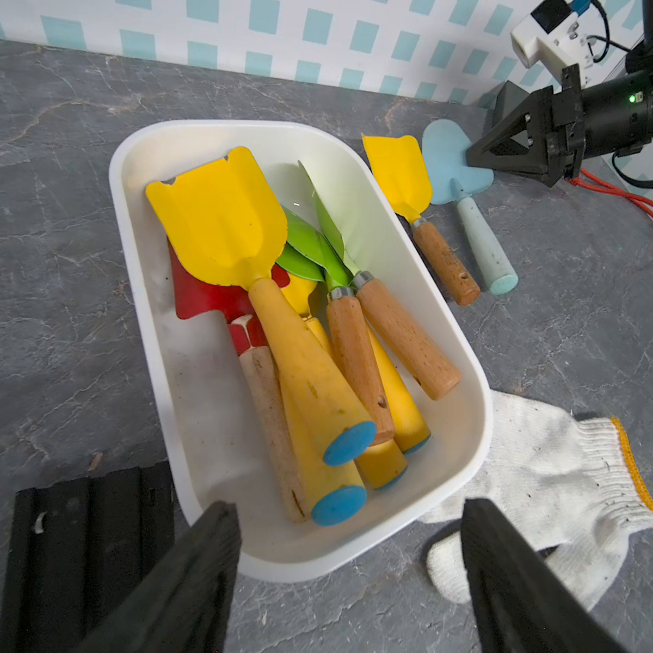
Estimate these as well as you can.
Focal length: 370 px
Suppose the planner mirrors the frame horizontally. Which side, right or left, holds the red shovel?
right

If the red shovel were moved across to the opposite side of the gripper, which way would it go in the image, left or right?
right

